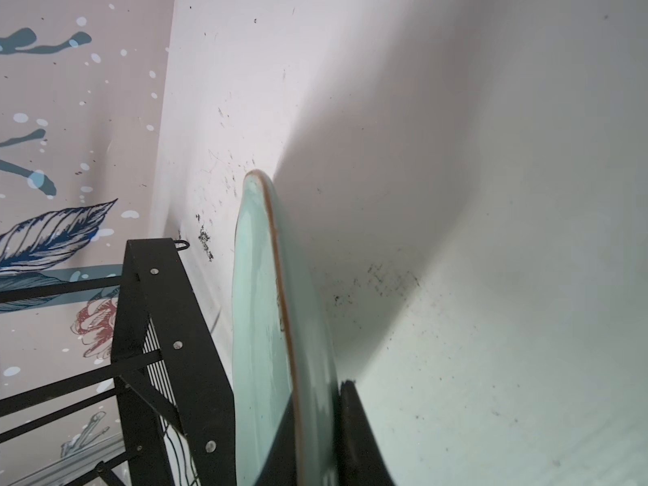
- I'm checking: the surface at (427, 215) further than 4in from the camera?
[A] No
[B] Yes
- B
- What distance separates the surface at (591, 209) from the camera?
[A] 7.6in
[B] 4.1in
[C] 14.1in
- B
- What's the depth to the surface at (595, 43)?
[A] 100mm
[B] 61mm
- A
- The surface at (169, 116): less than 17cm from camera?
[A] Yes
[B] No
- B
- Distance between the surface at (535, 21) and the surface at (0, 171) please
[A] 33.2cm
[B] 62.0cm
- B
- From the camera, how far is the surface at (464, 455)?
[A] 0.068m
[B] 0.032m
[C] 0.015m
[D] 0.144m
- D
